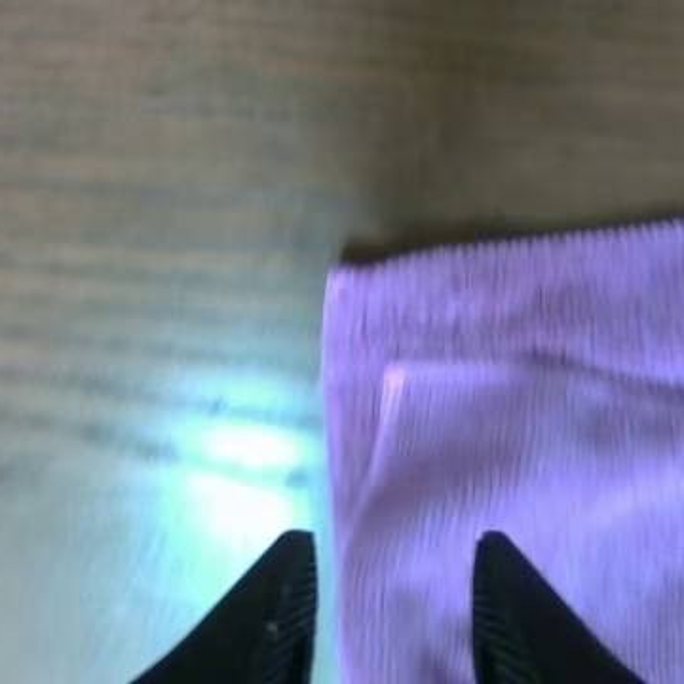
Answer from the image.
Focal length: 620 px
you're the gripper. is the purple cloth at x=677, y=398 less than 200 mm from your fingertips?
Yep

